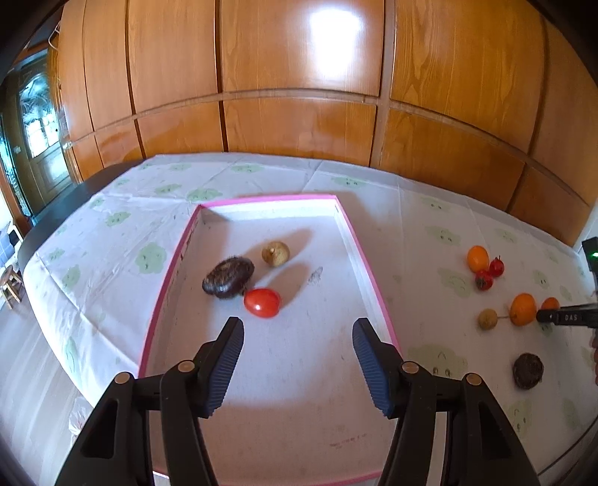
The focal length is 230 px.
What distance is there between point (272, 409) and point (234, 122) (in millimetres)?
588

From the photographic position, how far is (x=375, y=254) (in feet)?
0.871

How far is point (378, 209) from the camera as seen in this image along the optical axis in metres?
0.338

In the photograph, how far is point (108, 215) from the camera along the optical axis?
34.5cm

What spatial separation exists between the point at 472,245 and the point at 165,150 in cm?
84.5

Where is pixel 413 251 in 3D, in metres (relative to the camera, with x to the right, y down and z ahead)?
(0.151, -0.013, 0.274)

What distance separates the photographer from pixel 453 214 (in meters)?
0.349

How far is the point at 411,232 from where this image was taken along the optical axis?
0.302 metres

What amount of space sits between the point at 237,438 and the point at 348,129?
0.537 m

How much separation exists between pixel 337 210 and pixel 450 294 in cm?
17.4

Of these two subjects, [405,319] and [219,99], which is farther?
[219,99]

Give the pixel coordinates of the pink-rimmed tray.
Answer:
(368,262)

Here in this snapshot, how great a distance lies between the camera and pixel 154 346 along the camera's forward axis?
0.150 metres

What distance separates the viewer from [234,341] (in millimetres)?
99

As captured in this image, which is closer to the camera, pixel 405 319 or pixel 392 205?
pixel 405 319

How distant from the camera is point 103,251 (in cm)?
26.5

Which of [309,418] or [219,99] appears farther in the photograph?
[219,99]

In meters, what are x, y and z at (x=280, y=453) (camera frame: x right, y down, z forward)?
(-0.011, 0.132, 0.116)
